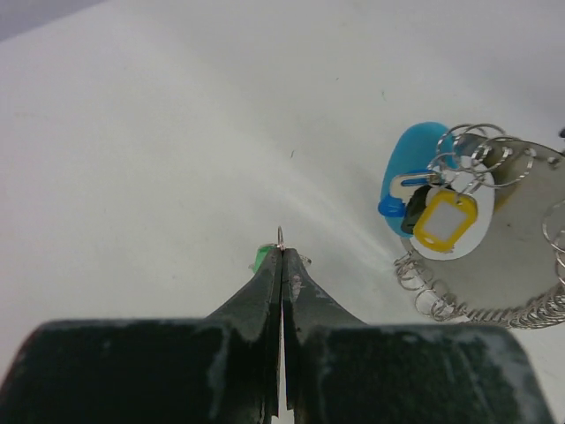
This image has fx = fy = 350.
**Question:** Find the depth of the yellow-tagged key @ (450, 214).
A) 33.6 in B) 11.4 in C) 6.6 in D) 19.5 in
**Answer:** C

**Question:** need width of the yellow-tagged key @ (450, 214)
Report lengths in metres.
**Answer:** 0.022 m.

